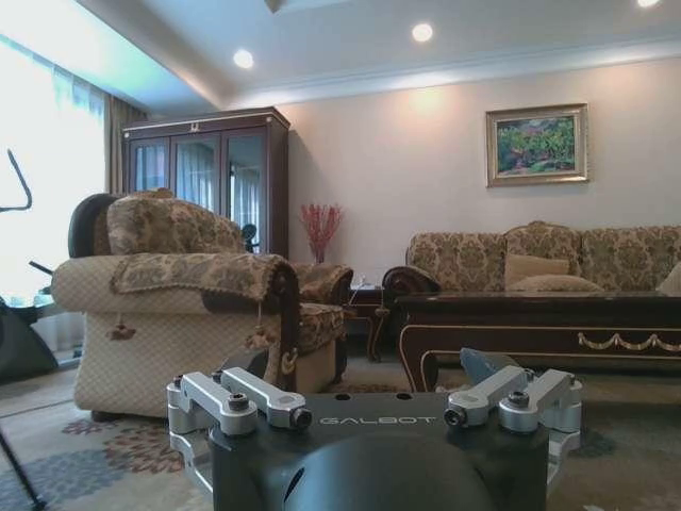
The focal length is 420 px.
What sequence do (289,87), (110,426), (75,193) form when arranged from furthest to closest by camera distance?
(289,87) > (75,193) > (110,426)

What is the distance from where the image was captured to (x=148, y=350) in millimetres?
1633

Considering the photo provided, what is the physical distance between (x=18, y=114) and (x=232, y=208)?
1762 mm

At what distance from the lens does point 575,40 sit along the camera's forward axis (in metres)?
3.428

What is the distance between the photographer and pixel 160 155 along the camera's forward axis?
3919mm

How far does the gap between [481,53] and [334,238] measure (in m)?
2.057

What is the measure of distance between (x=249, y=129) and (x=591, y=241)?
9.561 feet

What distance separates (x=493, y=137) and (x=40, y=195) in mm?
3783

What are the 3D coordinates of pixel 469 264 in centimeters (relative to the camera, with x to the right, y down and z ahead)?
(99.6, 2.5, 325.9)

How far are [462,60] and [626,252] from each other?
2.089 metres

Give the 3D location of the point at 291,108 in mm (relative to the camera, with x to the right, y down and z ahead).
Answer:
(-493, -1490, 4062)

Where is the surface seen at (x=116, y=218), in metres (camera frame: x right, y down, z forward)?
(-0.915, -0.173, 1.693)

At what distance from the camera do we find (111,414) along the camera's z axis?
69.93 inches

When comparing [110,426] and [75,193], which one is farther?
[75,193]

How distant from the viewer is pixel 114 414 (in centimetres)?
177.6

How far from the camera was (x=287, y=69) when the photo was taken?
3.873 meters

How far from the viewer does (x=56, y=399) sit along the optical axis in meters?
2.018

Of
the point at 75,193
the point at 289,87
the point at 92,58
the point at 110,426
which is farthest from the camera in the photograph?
the point at 289,87

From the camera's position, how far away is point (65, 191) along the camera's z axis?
359.8 cm

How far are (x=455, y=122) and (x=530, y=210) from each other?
992 millimetres

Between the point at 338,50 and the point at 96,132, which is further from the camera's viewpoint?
the point at 96,132

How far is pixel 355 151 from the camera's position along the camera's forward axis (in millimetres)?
3878

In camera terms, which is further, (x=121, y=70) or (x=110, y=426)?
(x=121, y=70)
